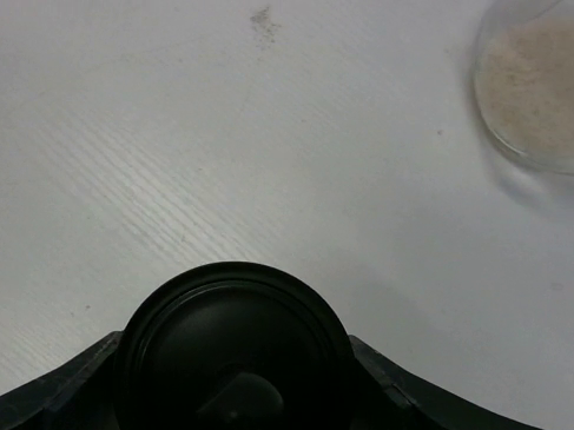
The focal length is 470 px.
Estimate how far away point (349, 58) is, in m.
0.239
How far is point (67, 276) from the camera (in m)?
0.229
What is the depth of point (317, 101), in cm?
23.7
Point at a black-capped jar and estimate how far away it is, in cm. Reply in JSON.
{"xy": [233, 404], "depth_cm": 9.2}
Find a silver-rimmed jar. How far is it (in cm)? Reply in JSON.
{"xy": [547, 83], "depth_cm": 24.1}
